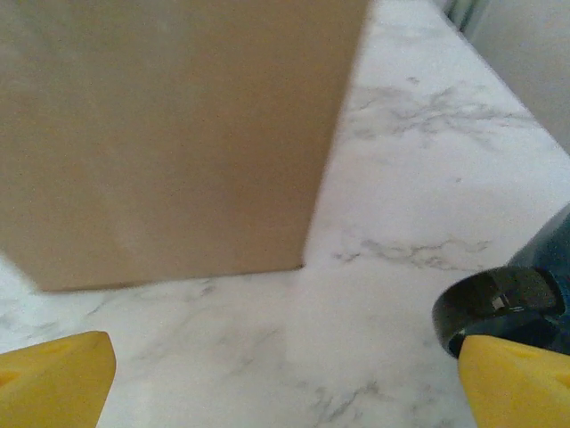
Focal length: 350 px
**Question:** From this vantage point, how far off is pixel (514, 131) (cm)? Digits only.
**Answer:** 28.2

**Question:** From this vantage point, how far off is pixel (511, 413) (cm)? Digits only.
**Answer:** 7.4

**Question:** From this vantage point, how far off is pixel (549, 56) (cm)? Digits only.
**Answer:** 34.4

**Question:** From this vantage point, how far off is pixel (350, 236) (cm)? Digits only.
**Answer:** 20.5

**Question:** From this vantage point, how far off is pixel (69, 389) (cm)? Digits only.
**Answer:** 7.7

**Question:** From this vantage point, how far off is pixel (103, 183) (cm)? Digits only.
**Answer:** 11.5

